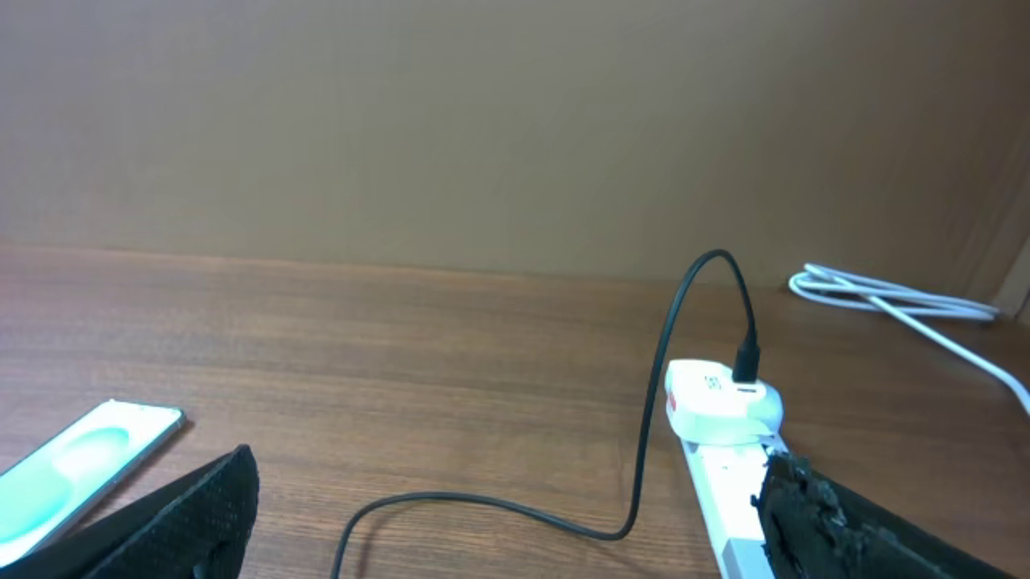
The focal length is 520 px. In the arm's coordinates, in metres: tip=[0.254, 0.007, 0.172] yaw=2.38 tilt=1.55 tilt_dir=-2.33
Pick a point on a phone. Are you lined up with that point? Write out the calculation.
Phone: at (55, 484)
Going straight down, the gripper lands: below the picture
Error right in the picture ≈ -0.264 m
Error up in the picture ≈ 0.157 m
Picture right, in the arm's axes = (cos(yaw), sin(yaw)) = (cos(2.38), sin(2.38)) = (-0.724, 0.690)
Picture up, in the arm's axes = (-sin(yaw), cos(yaw)) = (-0.690, -0.724)
Move = error right * picture right + error up * picture up = -0.264 * (-0.724, 0.690) + 0.157 * (-0.690, -0.724) = (0.083, -0.296) m
New position = tip + move = (0.254, 0.007) + (0.083, -0.296) = (0.337, -0.289) m
Length of the move = sqrt(0.083^2 + (-0.296)^2) = 0.307 m
Lined up (within 0.02 m)? 0.307 >= 0.02, so no
